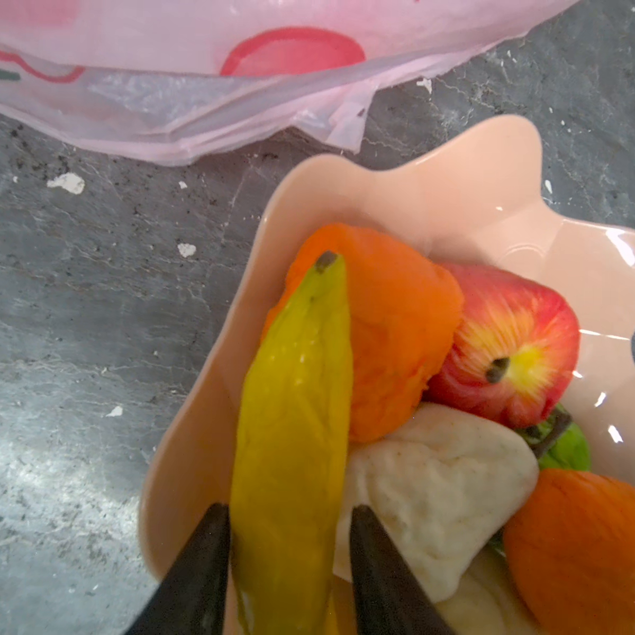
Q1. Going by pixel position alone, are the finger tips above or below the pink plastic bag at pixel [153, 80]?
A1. below

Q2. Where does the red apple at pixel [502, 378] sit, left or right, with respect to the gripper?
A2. right

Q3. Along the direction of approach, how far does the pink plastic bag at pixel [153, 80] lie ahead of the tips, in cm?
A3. 6.9 cm

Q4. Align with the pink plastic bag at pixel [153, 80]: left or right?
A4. left

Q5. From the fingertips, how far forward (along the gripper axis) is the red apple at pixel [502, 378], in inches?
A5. 1.7 in

